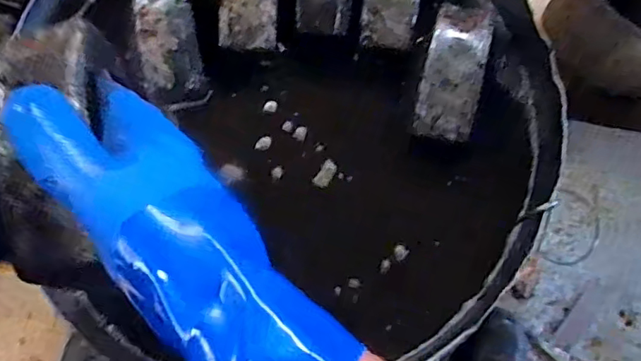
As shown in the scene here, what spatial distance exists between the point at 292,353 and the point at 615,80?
2.846 feet

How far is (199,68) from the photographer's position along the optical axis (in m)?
0.577

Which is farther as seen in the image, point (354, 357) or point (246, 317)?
point (354, 357)

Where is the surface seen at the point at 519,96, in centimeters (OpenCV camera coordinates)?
(22.6, -9.6, 60.2)

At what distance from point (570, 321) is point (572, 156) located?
0.272 meters

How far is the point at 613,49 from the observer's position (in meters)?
0.864

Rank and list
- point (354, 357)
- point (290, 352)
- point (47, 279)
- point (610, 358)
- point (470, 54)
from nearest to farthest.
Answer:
1. point (290, 352)
2. point (354, 357)
3. point (47, 279)
4. point (470, 54)
5. point (610, 358)

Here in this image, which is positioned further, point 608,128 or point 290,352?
point 608,128

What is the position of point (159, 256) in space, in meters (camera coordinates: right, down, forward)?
(-0.069, 0.033, 0.231)

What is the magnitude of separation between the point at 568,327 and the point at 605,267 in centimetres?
12.5

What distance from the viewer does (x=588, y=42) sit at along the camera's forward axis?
88.6cm

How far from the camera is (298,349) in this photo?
211mm

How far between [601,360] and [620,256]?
17.8cm

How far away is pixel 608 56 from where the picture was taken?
34.32 inches

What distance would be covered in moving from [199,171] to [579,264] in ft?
2.669

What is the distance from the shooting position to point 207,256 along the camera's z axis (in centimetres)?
22.9

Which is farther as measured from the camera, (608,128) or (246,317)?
(608,128)

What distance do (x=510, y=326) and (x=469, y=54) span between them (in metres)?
0.452

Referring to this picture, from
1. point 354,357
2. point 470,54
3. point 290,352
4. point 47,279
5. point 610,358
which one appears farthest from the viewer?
point 610,358

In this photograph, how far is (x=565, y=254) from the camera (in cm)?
89.7

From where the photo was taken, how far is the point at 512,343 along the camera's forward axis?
802 mm

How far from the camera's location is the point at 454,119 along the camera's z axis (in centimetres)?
53.9

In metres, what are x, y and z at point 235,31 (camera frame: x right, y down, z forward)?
(-0.093, -0.163, 0.573)
